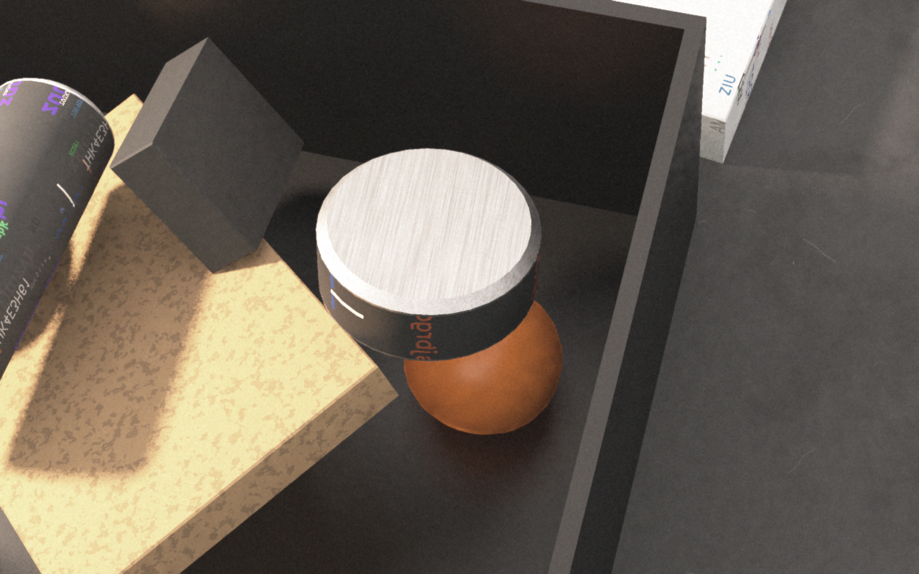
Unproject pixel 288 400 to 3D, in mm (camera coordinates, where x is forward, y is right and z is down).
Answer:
(763, -64, 42)

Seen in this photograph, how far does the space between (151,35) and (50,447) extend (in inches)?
8.11

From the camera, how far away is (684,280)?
0.929 m

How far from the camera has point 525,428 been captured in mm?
902

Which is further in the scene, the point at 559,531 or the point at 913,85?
the point at 913,85

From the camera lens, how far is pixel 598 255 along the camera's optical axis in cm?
93.4

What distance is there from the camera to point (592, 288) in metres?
0.928

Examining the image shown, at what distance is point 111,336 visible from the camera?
0.820 meters

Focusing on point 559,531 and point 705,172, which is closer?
point 559,531

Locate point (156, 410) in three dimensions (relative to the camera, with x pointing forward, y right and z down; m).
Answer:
(0.786, -0.116, 0.047)

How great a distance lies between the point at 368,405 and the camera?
0.765 m

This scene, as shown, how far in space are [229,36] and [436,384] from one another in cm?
17.7

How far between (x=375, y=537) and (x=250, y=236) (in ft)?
0.519

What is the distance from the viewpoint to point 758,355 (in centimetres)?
91.1

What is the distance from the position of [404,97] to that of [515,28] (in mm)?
92

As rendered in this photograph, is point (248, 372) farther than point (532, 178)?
No

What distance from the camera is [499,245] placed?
0.762 metres
